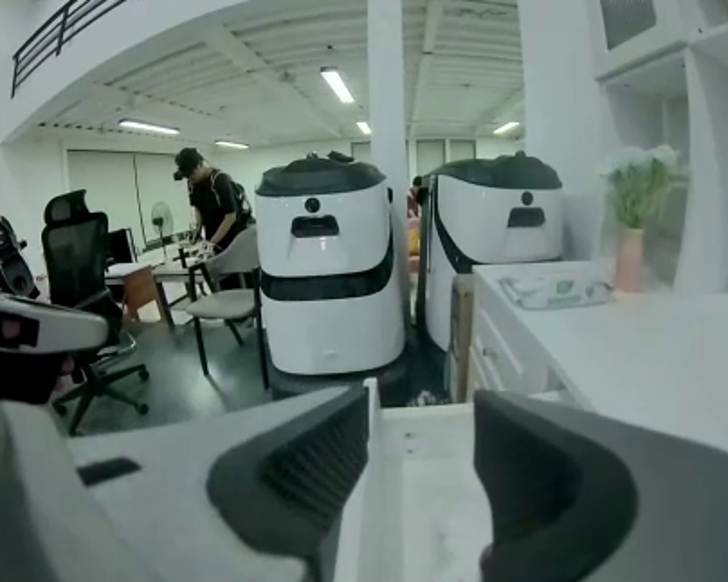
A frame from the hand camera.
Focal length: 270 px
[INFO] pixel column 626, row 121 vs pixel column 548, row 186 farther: pixel column 548, row 186
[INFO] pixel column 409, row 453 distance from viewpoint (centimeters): 32.5
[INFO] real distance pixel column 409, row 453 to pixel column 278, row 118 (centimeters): 471.7
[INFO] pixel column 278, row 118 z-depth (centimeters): 377.3
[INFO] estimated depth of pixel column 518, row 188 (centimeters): 83.8
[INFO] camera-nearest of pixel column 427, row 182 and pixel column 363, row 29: pixel column 427, row 182
